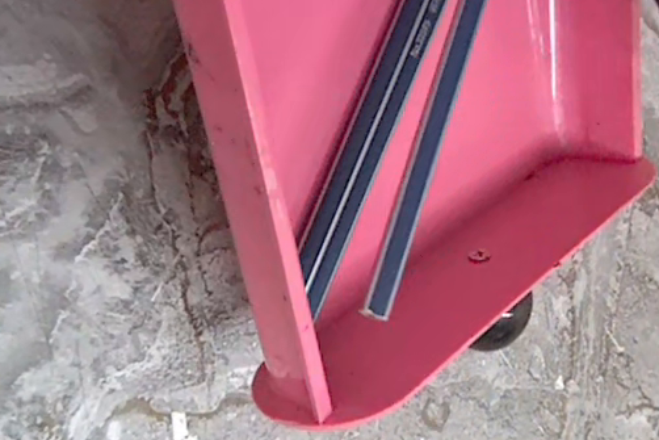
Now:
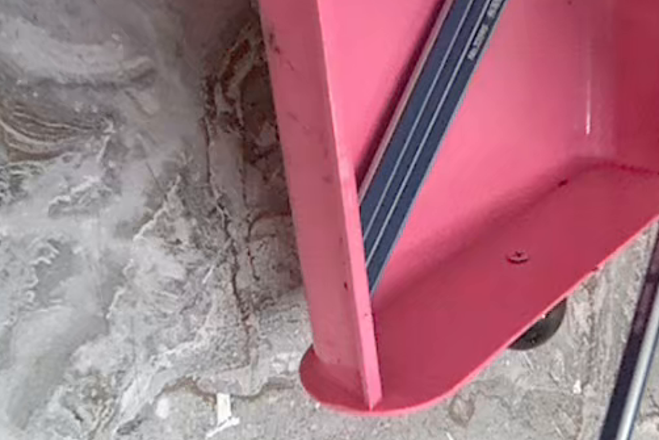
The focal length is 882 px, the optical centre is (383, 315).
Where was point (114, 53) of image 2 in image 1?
[46, 72]
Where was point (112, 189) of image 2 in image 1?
[49, 211]
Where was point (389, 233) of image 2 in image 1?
[337, 239]
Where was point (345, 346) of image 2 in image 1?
[291, 358]
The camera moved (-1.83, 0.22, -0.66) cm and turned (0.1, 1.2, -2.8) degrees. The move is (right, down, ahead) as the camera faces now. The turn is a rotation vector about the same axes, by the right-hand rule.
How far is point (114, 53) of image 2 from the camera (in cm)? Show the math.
In image 1: (46, 72)
Lens distortion: small, but non-square pixels can throw off triangulation
Estimated depth ≈ 23.8 cm
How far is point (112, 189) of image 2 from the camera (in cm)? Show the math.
In image 1: (49, 211)
Lens distortion: small, but non-square pixels can throw off triangulation
Estimated depth ≈ 23.6 cm
